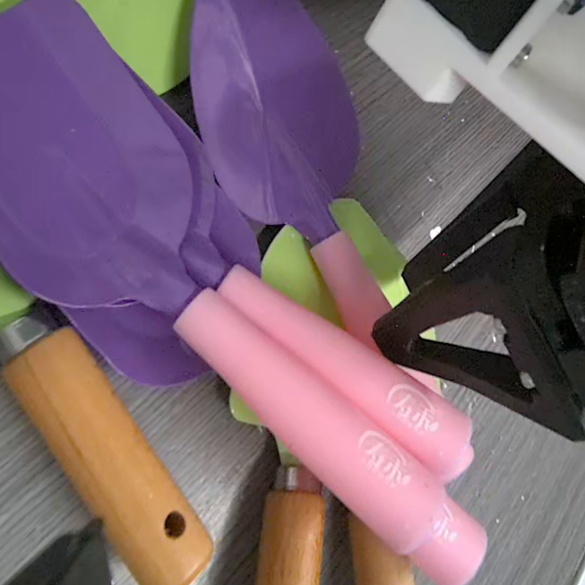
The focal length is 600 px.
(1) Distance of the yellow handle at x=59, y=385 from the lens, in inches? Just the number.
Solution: 6.6
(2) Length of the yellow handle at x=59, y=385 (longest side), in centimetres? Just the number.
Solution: 7.7
